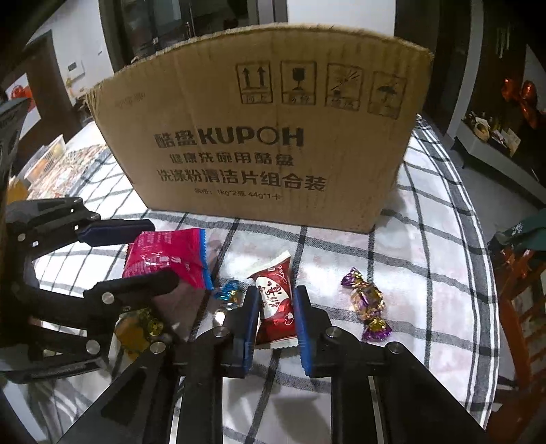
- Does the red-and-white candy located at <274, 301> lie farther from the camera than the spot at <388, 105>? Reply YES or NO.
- YES
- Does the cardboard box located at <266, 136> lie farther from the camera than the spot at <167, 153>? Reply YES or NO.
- NO
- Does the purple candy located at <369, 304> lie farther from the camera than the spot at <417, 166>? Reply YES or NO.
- NO
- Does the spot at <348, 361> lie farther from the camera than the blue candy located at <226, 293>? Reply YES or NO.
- NO
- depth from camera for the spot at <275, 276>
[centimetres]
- around 13 centimetres
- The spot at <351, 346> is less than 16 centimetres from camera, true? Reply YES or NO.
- YES
